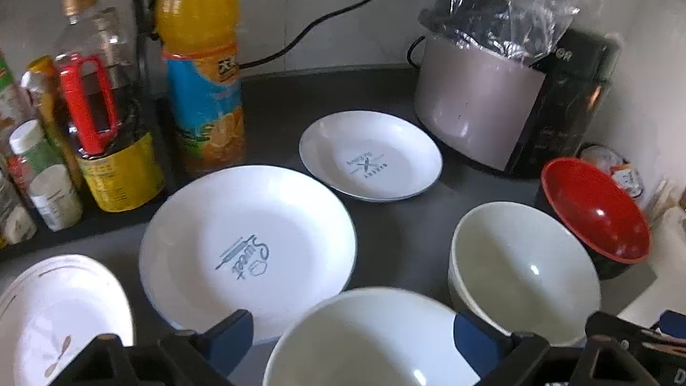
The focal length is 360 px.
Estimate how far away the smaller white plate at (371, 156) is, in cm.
44.7
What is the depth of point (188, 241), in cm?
33.9
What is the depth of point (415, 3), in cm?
49.4
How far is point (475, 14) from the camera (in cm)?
31.9
